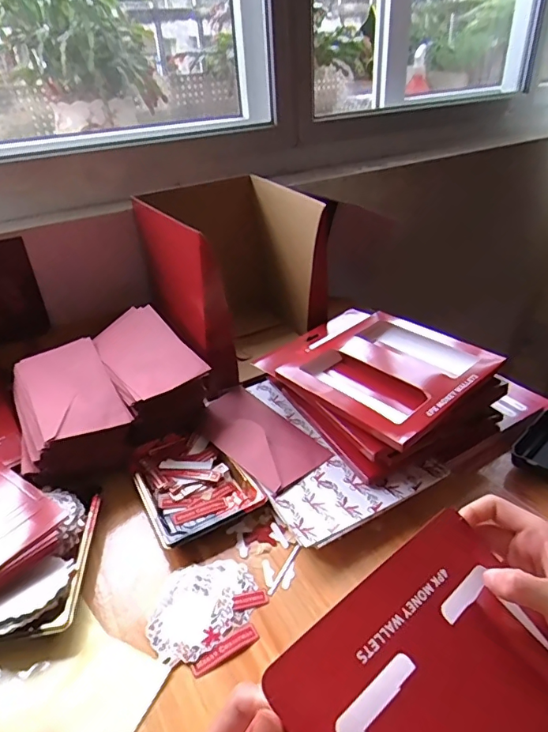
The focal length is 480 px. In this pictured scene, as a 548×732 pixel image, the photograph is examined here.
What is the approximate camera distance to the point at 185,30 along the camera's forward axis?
4.078 ft

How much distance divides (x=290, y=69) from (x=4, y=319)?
0.62m

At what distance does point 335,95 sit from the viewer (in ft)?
4.75

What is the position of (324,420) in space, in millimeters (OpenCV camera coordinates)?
(57, 62, 549)

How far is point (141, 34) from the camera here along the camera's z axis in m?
1.07

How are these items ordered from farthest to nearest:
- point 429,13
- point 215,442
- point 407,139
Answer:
point 429,13 → point 407,139 → point 215,442

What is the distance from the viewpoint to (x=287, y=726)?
250 millimetres

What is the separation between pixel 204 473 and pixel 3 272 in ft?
1.46

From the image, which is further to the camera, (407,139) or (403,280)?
(403,280)

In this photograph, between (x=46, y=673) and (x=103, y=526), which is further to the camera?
(x=103, y=526)

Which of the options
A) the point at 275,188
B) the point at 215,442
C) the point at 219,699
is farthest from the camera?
the point at 275,188

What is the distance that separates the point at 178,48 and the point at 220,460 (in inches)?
45.63

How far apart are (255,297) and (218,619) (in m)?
0.59

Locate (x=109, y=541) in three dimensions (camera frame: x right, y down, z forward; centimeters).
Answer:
(-17.2, 18.4, 50.5)

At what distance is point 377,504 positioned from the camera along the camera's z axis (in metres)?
0.48

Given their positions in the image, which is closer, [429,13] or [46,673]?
[46,673]

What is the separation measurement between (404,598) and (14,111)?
1288 millimetres

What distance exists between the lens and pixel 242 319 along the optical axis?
90.9 cm

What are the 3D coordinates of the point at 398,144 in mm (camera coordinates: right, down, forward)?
(276, -492, 1073)

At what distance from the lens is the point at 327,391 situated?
0.53 meters

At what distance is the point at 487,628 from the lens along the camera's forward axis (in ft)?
0.99

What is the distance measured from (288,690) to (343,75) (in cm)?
149.4

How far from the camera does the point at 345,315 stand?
0.72m
